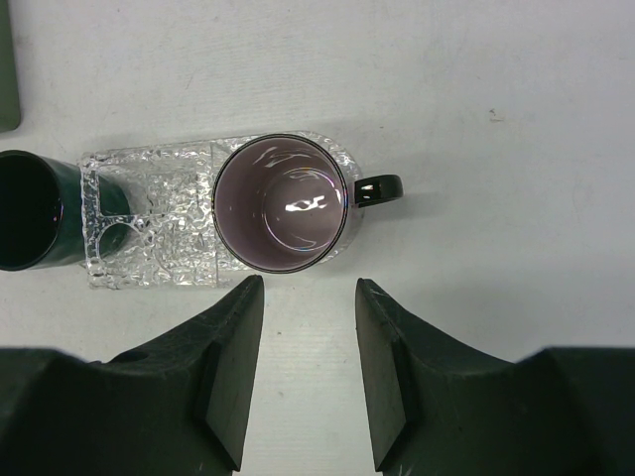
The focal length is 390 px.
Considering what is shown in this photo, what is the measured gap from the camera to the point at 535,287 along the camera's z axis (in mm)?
302

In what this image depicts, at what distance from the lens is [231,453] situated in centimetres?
9.3

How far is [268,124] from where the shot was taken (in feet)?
1.107

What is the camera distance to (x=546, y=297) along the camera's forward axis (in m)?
0.301

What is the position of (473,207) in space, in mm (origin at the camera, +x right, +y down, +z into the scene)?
(126, -23, 309)

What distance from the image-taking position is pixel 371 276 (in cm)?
32.3

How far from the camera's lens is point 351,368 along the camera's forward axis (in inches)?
12.83

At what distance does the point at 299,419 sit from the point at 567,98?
338 mm

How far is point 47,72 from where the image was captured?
0.375 meters

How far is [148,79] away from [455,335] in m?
0.351

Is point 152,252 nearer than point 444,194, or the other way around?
point 444,194

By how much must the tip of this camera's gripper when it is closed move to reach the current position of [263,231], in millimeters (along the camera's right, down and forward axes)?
(-38, -23, 159)

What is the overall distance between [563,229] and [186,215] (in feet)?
1.015

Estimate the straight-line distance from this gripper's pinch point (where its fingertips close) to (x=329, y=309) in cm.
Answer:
18.5

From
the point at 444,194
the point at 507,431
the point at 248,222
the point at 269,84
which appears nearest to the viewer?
the point at 507,431

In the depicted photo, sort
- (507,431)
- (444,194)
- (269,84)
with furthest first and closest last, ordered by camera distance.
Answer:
(269,84) > (444,194) > (507,431)

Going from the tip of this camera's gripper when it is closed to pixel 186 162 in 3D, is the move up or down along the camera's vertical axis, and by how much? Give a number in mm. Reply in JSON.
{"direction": "up", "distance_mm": 70}

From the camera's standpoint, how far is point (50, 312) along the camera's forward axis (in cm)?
37.5

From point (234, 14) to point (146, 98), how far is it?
0.110m

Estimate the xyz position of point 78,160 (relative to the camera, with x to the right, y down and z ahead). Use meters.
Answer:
(-0.225, -0.073, 0.369)

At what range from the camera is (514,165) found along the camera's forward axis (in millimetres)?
304

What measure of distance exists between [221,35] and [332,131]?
135mm

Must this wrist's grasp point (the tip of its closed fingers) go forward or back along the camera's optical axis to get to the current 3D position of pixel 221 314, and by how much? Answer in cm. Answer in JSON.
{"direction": "back", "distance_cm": 4.7}

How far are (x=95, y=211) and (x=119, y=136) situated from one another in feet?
0.383

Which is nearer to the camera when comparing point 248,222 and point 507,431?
point 507,431

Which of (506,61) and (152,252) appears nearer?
(506,61)

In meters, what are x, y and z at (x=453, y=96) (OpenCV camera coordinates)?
(0.111, -0.113, 0.312)
